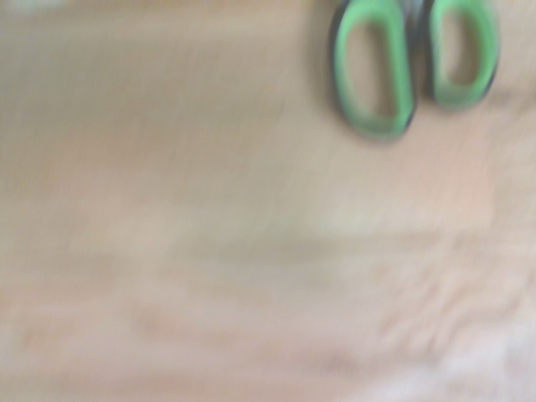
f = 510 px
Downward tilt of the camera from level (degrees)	86
